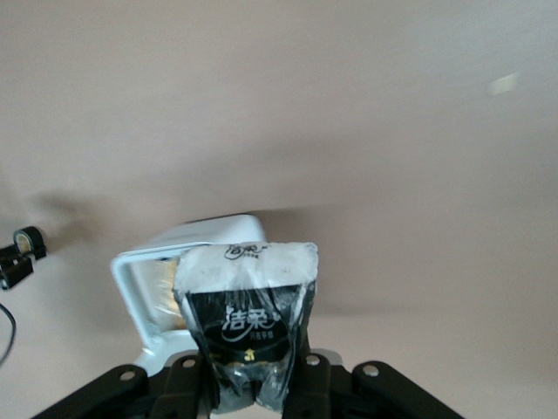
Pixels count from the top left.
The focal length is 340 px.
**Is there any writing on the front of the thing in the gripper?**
Yes, there are pale characters printed on its dark front.

**Is pixel (449, 335) at less than 90 cm from the camera?**
Yes.

**Report the depth value at pixel (303, 62). (Unit: cm) No need to be exact. Leave out the unit.**
37

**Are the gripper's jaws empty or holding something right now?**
The jaws are holding something between them.

**Find the distance between the black-and-silver wrapper near (248, 314) and the camera. (Unit: cm) No need to be exact. Leave out the unit.**
12

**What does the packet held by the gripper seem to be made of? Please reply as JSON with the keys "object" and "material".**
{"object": "packet", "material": "plastic film"}

